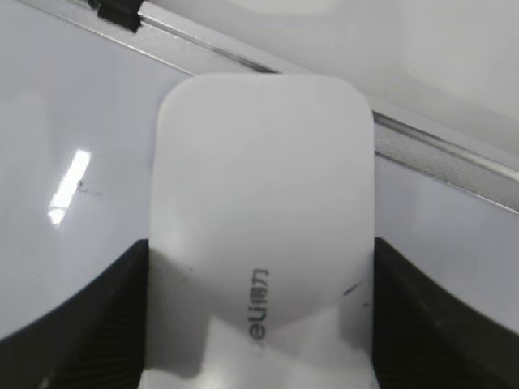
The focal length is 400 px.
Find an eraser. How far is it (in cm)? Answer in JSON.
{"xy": [263, 235], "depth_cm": 10.6}
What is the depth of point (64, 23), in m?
0.149
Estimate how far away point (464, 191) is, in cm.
13.9
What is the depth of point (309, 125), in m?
0.110
